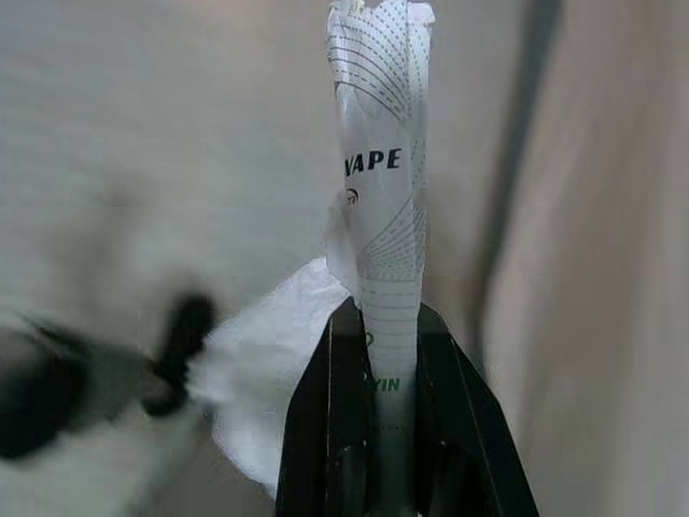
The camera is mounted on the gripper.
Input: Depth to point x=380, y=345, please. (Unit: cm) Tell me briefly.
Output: Looking through the camera, point x=380, y=345 is about 7.2 centimeters away.
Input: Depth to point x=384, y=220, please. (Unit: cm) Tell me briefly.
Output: Looking through the camera, point x=384, y=220 is about 6.8 centimeters away.
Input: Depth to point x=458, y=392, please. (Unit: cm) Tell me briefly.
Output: Looking through the camera, point x=458, y=392 is about 6.8 centimeters away.
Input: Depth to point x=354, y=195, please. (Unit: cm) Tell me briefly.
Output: Looking through the camera, point x=354, y=195 is about 7.0 centimeters away.
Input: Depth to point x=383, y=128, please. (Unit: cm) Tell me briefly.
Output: Looking through the camera, point x=383, y=128 is about 6.8 centimeters away.
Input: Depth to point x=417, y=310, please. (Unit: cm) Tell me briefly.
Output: Looking through the camera, point x=417, y=310 is about 7.2 centimeters away.
